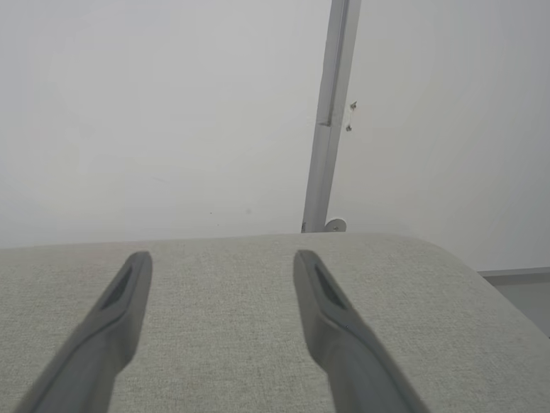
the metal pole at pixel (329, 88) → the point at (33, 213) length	50.5 centimetres
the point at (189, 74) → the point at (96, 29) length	13.3 centimetres
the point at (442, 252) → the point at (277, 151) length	26.3 centimetres
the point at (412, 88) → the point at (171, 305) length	51.5 centimetres
